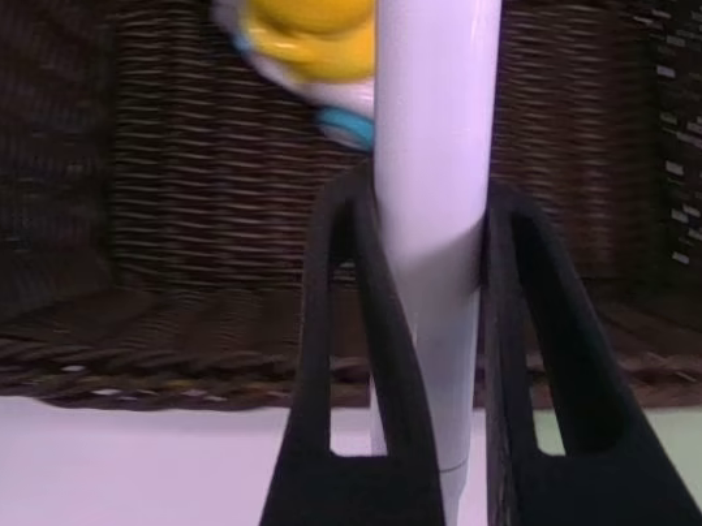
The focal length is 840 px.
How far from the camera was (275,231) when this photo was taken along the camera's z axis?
34.0 cm

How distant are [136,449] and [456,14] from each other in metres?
0.275

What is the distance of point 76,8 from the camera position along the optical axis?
12.78 inches

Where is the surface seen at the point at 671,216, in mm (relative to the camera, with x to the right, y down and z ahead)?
(131, -19, 340)

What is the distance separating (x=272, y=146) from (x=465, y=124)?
245mm

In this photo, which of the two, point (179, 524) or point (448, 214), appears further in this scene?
point (179, 524)

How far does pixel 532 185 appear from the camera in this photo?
13.61 inches

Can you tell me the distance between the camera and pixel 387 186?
11.4cm

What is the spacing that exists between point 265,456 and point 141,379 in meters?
0.110

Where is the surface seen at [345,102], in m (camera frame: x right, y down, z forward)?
(-0.002, -0.060, 0.312)

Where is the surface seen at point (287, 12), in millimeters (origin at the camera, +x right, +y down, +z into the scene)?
(-20, -78, 259)

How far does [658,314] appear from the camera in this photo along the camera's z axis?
301 mm

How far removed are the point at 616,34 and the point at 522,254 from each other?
11.04 inches

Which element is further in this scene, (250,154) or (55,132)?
(250,154)

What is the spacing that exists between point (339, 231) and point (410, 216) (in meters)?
0.010

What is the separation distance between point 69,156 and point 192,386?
12.7 centimetres

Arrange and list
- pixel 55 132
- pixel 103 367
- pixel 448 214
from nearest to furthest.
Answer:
pixel 448 214 → pixel 103 367 → pixel 55 132

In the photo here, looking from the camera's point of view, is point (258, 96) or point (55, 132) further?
point (258, 96)

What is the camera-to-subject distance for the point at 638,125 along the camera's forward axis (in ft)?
1.149

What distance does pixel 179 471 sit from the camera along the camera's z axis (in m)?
0.336

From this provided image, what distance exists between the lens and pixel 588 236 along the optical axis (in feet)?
1.121

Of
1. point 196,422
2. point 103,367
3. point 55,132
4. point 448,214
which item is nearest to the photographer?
point 448,214

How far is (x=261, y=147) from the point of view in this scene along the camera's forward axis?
0.347m
